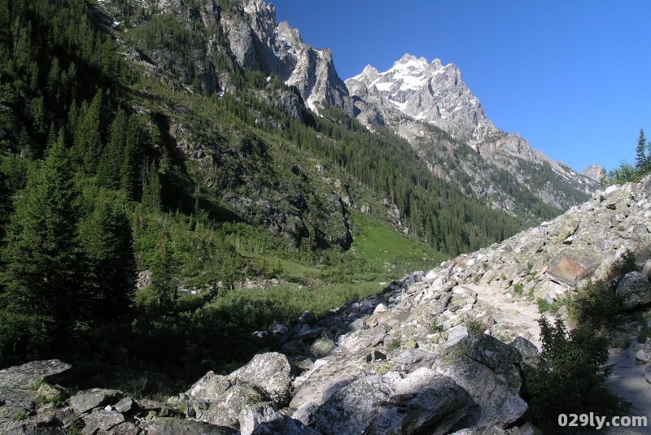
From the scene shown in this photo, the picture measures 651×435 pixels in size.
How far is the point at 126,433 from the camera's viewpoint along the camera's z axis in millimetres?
7070

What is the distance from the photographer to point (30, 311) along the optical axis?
12516mm

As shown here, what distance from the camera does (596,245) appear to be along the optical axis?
13719 millimetres

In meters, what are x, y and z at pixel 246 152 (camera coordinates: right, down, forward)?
(-15.87, -13.15, 67.50)

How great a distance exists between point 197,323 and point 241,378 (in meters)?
8.89

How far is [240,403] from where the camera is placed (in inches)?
346

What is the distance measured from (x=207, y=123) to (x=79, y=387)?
67272 millimetres

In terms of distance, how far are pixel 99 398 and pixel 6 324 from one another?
6918mm

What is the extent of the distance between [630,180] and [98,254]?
35396mm

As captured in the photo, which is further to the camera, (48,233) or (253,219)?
(253,219)

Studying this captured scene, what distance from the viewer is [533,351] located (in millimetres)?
8031

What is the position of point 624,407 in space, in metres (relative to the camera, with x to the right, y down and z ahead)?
(5.97, 3.80, 6.66)

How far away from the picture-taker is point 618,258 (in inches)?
448

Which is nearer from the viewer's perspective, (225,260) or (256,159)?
(225,260)

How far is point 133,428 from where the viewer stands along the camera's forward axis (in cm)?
723

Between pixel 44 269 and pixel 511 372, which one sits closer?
pixel 511 372

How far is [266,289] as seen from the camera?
3042cm

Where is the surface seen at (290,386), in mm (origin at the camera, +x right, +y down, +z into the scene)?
(-1119, 5351, 10562)

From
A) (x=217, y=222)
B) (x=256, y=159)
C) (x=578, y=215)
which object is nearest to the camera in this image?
(x=578, y=215)

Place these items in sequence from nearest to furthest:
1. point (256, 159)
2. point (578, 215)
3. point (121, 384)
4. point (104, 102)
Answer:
point (121, 384), point (578, 215), point (104, 102), point (256, 159)

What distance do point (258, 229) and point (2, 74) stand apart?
40.0 meters

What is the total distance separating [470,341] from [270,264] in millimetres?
31051

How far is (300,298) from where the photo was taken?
1087 inches
